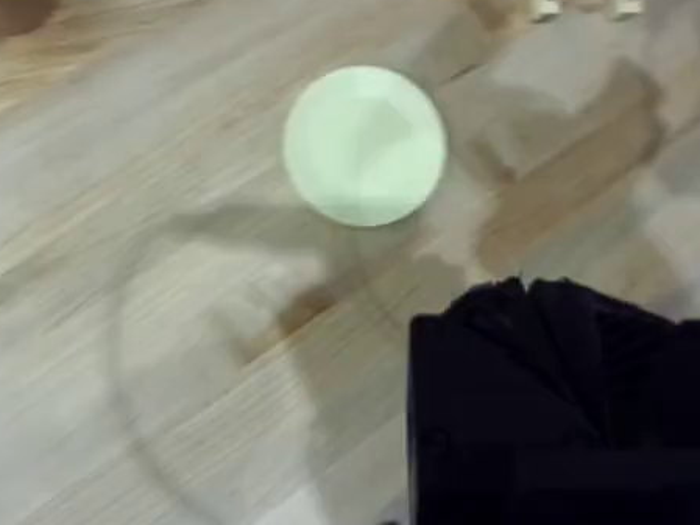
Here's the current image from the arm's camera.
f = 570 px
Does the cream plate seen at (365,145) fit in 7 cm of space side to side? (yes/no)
No

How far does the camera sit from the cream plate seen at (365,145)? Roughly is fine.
0.41 m

